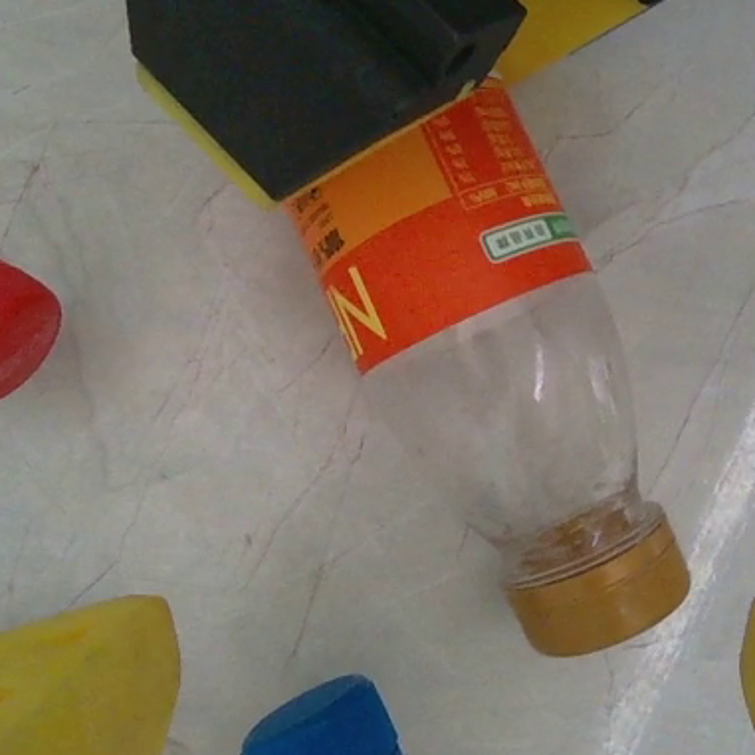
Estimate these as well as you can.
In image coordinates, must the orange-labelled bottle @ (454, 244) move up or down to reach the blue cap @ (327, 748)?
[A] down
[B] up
A

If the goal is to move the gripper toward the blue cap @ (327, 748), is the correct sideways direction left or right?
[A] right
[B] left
B

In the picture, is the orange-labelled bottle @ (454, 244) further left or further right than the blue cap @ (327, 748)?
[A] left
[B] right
B

